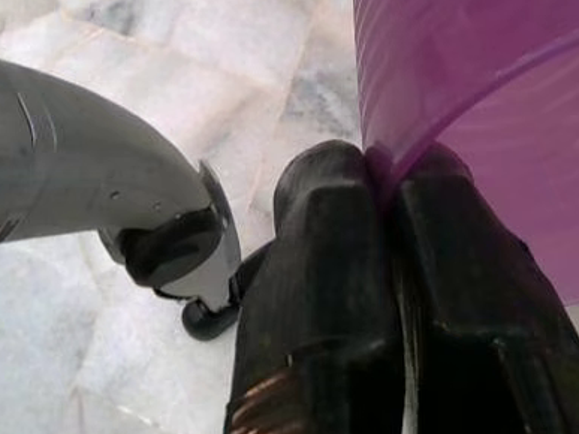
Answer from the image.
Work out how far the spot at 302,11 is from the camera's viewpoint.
94.9 cm
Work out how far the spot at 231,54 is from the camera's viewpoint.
94.5 cm
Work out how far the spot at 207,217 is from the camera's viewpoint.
47.1 cm
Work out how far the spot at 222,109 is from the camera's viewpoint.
91.8 cm
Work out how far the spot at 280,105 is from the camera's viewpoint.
90.5 cm
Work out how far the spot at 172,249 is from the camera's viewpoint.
46.0 cm
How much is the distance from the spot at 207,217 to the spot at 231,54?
54.1 cm
